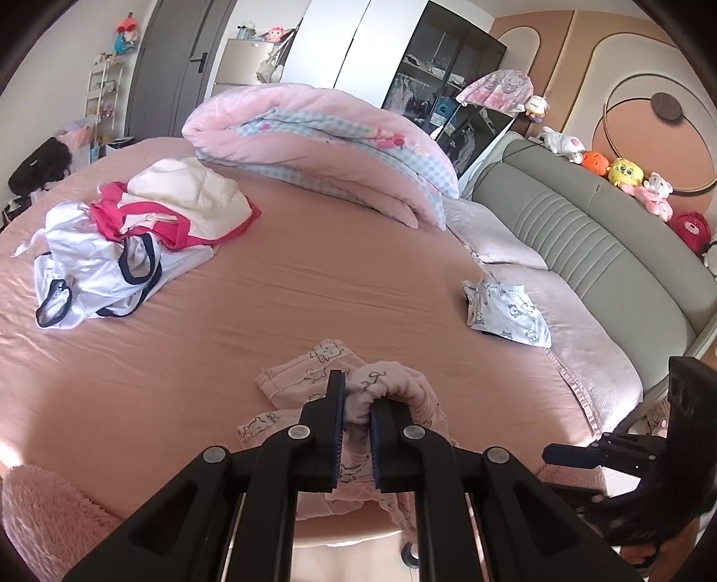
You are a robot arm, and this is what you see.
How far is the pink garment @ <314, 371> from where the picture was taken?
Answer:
Its depth is about 31.0 centimeters.
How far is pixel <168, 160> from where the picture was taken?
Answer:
Its depth is about 41.4 centimeters.
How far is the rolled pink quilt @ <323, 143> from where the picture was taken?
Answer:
Its depth is about 76.0 centimeters.
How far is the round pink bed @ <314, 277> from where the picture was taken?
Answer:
Its depth is about 51.4 centimeters.
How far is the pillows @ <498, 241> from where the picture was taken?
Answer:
Its depth is about 104.3 centimeters.
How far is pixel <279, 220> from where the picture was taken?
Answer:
Its depth is about 64.3 centimeters.
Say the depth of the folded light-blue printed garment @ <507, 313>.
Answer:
59.2 centimeters or so.
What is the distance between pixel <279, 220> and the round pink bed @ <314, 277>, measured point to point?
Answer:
I'd say 23.2 centimeters.
